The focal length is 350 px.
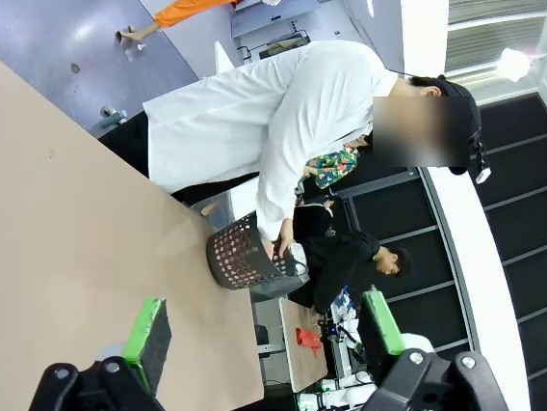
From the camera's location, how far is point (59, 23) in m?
1.703

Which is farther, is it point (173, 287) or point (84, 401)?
point (173, 287)

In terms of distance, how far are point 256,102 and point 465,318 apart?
4459mm

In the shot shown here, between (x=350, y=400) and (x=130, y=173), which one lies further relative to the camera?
(x=350, y=400)

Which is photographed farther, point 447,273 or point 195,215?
point 447,273

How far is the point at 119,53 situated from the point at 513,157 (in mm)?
4996

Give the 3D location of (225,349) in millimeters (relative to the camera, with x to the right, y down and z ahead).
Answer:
(-141, 431, 980)

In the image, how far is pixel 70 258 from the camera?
0.520 metres

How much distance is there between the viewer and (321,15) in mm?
4846

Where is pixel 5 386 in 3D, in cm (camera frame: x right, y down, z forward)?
(-35.1, 23.8, 31.5)

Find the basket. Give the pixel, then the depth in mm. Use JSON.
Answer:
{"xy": [240, 253], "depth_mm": 993}

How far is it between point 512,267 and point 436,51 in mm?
2860

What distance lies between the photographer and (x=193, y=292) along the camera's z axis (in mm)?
901

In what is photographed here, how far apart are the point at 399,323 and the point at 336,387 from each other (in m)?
2.092

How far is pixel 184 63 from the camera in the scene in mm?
3679

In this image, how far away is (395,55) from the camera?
353.2cm

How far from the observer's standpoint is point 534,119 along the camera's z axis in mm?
4153

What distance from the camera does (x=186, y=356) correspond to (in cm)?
76.9
